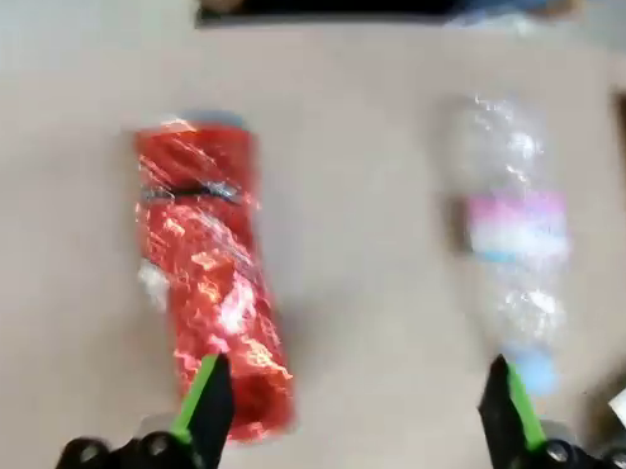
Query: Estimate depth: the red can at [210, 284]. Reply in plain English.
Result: The distance from the camera to the red can at [210, 284] is 16.9 centimeters.
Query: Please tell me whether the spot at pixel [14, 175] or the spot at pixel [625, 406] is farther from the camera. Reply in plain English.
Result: Of the spot at pixel [14, 175] and the spot at pixel [625, 406], the one sitting further away is the spot at pixel [625, 406].
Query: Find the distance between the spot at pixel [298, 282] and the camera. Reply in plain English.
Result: The camera depth at the spot at pixel [298, 282] is 22.8 centimeters.
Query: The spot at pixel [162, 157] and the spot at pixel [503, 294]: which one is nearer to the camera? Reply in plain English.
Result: Between the spot at pixel [162, 157] and the spot at pixel [503, 294], the one that comes first in depth is the spot at pixel [162, 157].
